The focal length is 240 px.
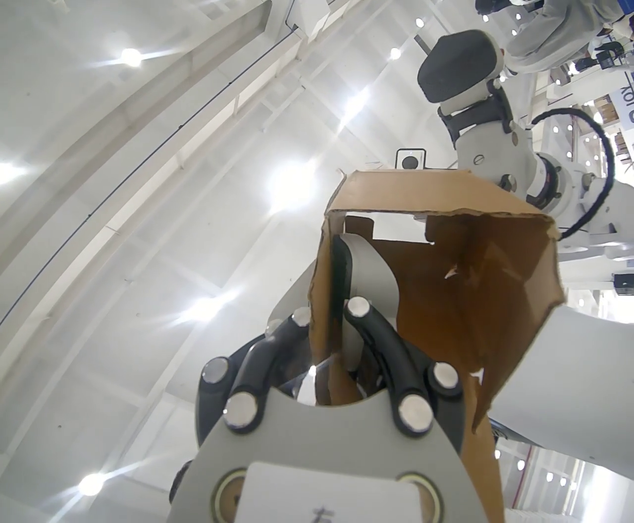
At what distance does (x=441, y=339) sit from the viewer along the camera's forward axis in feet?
0.556

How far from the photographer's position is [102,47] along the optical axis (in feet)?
9.056

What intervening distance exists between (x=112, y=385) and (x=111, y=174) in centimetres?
311.9

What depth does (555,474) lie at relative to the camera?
11.895 ft

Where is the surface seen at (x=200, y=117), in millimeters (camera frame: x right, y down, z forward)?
(-1926, -2142, 3568)

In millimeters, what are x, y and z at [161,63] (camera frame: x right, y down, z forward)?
(-2481, -2918, 3338)

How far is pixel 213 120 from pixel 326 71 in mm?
2417

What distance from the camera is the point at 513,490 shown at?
11.875ft

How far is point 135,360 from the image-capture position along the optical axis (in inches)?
134.99

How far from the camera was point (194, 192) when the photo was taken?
389.8 centimetres

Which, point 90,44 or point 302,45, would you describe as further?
point 302,45

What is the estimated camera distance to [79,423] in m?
3.035

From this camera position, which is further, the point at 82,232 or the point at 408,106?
the point at 408,106

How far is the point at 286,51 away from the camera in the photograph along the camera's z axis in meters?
4.101

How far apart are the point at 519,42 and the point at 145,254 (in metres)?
4.706

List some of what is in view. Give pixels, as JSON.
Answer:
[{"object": "carton", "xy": [470, 278]}]

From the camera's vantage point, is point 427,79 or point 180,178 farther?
point 180,178

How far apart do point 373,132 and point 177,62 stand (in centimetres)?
351.9
